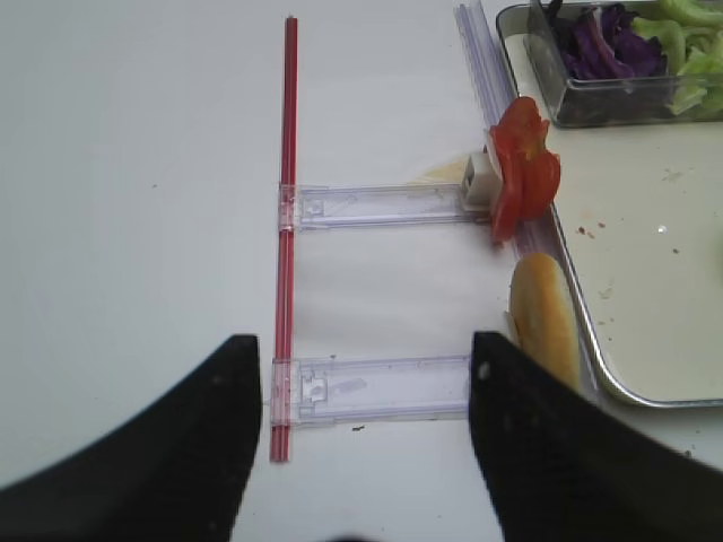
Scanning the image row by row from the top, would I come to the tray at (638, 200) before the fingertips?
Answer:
Yes.
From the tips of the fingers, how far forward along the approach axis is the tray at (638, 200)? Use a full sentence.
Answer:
Looking down the gripper's axis, the fingertips are behind the tray at (638, 200) by 0.287 m.
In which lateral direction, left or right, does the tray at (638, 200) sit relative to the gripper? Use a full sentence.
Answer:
For alignment with the tray at (638, 200), the direction of travel is right.
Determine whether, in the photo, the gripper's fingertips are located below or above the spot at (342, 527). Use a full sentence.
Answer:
In the photo, the gripper's fingertips are above the spot at (342, 527).
